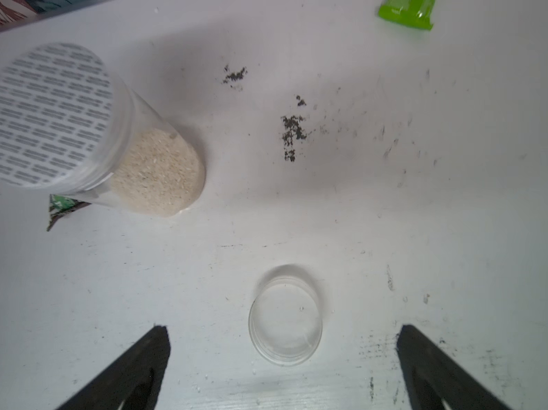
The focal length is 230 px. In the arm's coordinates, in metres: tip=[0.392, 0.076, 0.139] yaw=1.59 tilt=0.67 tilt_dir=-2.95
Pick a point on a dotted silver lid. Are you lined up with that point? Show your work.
Dotted silver lid: pixel (43, 114)
Going straight down, the gripper lands at: (303, 291)
Error right in the picture ≈ -0.135 m
Error up in the picture ≈ 0.102 m
Picture right, in the arm's axes = (cos(yaw), sin(yaw)) = (cos(1.59), sin(1.59)) = (-0.019, 1.000)
Picture up, in the arm's axes = (-sin(yaw), cos(yaw)) = (-1.000, -0.019)
Move = error right * picture right + error up * picture up = -0.135 * (-0.019, 1.000) + 0.102 * (-1.000, -0.019) = (-0.099, -0.137) m
Goal = tip + move = (0.392, 0.076) + (-0.099, -0.137) = (0.293, -0.061) m
Length of the move = sqrt((-0.099)^2 + (-0.137)^2) = 0.169 m
Lined up (within 0.02 m)? 0.169 >= 0.02, so no
